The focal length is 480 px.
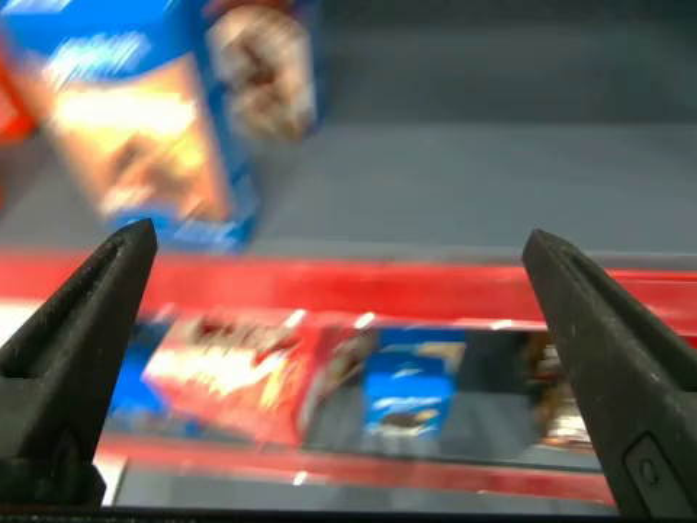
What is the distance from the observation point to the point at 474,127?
1.186ft

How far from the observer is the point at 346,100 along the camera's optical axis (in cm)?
38.4

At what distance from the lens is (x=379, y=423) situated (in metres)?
0.582

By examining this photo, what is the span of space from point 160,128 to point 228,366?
26.8 cm

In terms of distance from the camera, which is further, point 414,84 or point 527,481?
point 527,481

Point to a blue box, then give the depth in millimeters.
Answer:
(135, 124), 218 millimeters

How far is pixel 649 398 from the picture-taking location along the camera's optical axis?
8.4 centimetres

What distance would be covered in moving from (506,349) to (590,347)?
2.034 feet

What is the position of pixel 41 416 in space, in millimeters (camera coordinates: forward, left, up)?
(68, 47, -24)

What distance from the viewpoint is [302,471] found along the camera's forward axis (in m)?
0.613

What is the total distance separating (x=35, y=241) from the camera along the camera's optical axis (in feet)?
0.981

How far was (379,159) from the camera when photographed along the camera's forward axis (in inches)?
13.38

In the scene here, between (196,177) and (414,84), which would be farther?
(414,84)

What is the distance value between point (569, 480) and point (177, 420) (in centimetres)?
49.6

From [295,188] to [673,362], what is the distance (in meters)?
0.261

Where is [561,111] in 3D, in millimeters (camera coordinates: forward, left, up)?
(372, -158, 112)

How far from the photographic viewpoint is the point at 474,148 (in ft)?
1.135
